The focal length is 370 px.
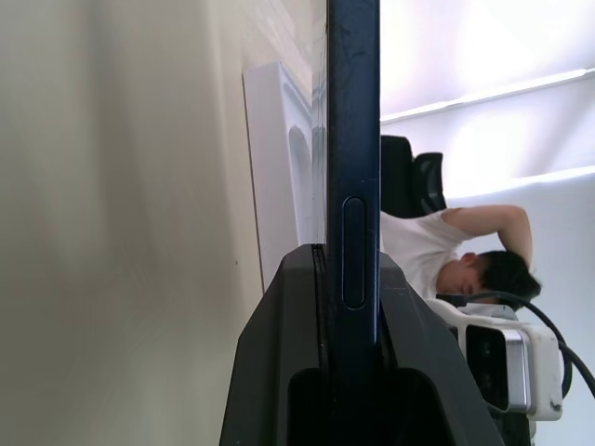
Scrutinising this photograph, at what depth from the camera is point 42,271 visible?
0.080m

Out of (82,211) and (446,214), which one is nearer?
(82,211)

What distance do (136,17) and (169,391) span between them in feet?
0.407

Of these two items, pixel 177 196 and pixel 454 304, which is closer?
pixel 177 196

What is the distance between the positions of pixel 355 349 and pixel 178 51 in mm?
138

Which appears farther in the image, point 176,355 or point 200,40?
point 200,40

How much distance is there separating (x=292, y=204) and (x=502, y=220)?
90.9 centimetres

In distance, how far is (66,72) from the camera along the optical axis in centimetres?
9.4

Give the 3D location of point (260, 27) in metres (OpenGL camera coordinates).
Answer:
(-0.026, 0.136, -0.249)

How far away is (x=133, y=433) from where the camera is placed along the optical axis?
0.097 meters

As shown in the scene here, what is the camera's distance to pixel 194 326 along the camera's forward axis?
0.426ft

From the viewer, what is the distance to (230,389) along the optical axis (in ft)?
0.189

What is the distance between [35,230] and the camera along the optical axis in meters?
0.081

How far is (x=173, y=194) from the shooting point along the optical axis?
0.426 feet

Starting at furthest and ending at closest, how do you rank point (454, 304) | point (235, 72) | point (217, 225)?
point (454, 304)
point (235, 72)
point (217, 225)

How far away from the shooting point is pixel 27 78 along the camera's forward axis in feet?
0.273

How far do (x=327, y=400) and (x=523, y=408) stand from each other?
7.10 inches

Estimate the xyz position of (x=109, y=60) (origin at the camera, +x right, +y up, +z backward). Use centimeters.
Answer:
(-5.7, 5.0, -10.9)

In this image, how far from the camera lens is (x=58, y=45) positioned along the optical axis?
3.64 inches

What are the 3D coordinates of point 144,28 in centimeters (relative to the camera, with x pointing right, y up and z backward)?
(-5.4, 7.0, -12.8)

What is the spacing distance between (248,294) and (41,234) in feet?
0.343

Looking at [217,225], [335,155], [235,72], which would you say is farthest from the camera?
[235,72]

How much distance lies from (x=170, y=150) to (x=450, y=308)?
20.8 centimetres
